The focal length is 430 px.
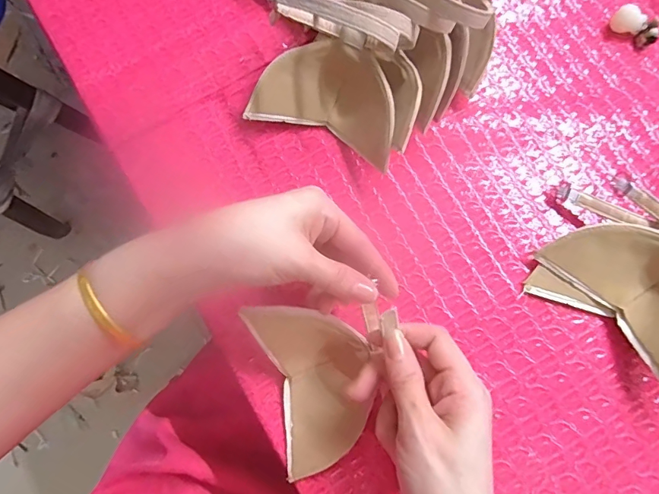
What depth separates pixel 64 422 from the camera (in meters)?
1.043

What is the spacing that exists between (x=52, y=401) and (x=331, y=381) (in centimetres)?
16.4

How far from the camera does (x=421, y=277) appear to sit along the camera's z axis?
316mm

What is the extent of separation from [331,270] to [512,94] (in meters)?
0.229

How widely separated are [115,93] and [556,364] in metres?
0.395

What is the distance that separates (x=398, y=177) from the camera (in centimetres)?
33.2

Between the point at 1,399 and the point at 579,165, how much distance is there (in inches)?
15.86

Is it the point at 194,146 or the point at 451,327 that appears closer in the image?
the point at 451,327

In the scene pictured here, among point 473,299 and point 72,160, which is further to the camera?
point 72,160

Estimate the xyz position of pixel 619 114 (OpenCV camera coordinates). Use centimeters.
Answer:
(22.9, -10.5, 34.1)

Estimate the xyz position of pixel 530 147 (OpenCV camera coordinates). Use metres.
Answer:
(0.158, -0.078, 0.337)

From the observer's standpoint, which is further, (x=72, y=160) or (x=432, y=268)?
(x=72, y=160)

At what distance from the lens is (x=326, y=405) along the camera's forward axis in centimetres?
29.2

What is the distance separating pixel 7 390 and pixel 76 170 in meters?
1.097

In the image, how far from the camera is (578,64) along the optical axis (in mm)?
353

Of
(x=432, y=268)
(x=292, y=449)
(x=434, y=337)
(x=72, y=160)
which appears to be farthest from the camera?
(x=72, y=160)

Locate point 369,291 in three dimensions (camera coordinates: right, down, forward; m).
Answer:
(0.023, 0.025, 0.244)

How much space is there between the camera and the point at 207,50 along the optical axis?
0.352m

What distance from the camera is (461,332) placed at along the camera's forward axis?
1.005 feet

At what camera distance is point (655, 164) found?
0.334m

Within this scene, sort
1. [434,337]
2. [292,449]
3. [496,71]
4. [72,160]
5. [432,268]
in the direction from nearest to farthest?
1. [434,337]
2. [292,449]
3. [432,268]
4. [496,71]
5. [72,160]

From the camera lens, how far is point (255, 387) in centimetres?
30.0

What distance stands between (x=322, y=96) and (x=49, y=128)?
0.957 meters
